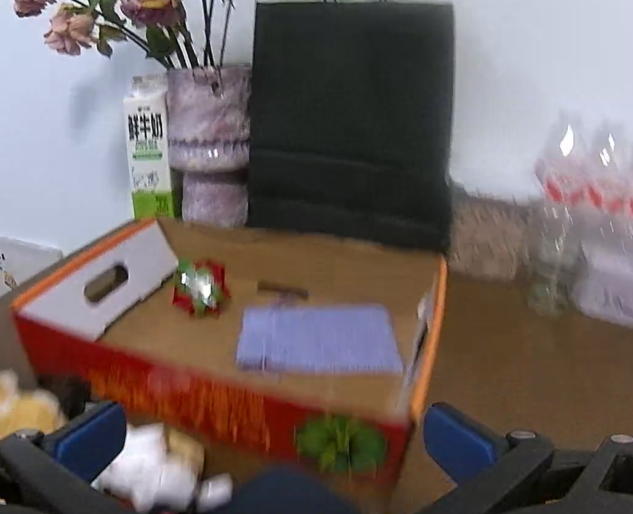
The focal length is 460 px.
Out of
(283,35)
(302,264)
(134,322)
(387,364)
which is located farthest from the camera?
(283,35)

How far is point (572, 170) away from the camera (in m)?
0.52

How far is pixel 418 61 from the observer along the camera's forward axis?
1.558 ft

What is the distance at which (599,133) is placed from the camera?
1.697 ft

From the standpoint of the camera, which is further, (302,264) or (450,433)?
(302,264)

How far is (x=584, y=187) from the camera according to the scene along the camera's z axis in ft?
1.70

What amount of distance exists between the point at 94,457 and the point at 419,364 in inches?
9.46

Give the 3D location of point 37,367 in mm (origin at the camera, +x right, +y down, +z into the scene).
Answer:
(-247, 95, 344)

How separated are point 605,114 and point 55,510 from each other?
67.6 cm

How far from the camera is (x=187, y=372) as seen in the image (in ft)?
0.89

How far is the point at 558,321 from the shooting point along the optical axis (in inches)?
18.55

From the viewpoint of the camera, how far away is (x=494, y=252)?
0.54 meters

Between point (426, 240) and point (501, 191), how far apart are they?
113mm

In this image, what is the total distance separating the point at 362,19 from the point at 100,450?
0.52 meters

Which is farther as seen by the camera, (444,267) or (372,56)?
(372,56)

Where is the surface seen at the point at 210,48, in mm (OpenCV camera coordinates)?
(-133, -276, 545)

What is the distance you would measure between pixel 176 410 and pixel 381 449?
5.67 inches

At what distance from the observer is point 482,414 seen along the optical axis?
0.34 meters

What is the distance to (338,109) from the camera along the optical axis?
0.54 metres

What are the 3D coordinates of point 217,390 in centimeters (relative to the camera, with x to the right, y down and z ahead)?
(-6.1, 8.2, 27.0)

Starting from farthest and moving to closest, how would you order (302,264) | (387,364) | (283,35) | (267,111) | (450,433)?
1. (267,111)
2. (283,35)
3. (302,264)
4. (387,364)
5. (450,433)

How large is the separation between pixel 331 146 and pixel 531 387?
14.19 inches

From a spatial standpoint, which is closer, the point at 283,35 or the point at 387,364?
the point at 387,364
